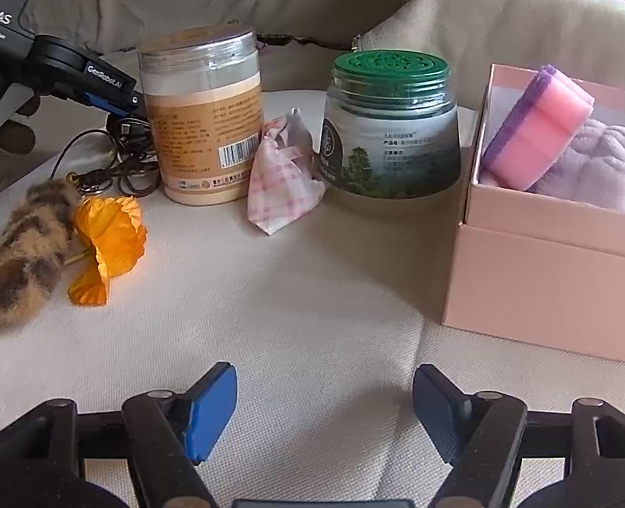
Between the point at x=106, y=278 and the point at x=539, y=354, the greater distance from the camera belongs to the point at x=106, y=278.
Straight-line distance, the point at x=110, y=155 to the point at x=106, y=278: 18.8 cm.
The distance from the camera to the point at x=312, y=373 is 17.5 cm.
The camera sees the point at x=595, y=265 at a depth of 14.7 cm.
